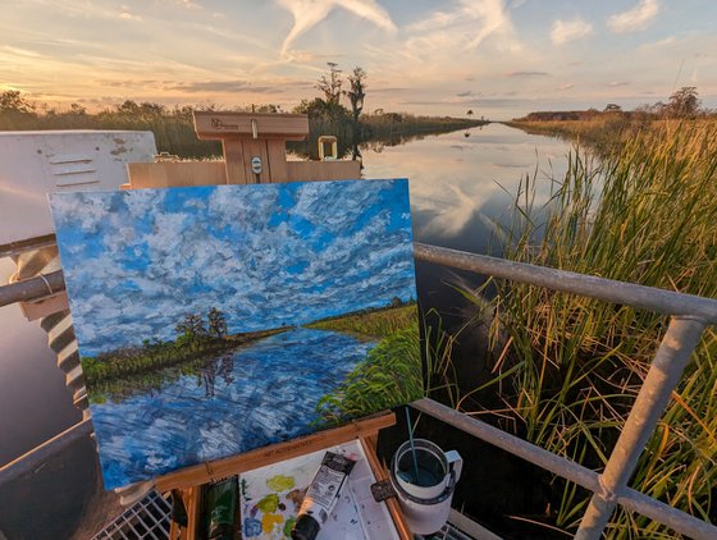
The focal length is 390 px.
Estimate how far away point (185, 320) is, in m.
0.635
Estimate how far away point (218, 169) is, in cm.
66.3
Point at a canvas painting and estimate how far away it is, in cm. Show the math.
Pixel: (237, 315)
Endpoints: (78, 343), (414, 284)
Size in the image = √((414 - 78)² + (343 - 284)²) = 341 px
Actual size ≈ 58.0 cm
Depth = focal length · actual size / size in the image = 390 · 58.0 / 341 = 66.3 cm
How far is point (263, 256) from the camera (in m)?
0.665
